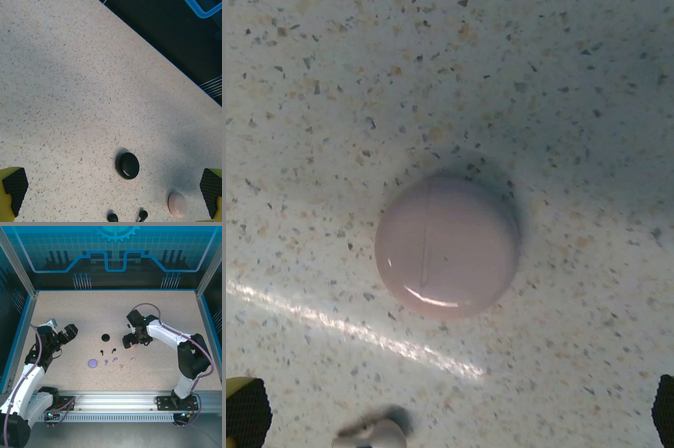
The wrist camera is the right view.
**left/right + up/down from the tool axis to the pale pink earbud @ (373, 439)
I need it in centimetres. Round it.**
Left by 3 cm, down by 7 cm

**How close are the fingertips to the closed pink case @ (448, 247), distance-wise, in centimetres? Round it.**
6 cm

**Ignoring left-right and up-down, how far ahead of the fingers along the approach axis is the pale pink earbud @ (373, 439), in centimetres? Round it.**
4 cm

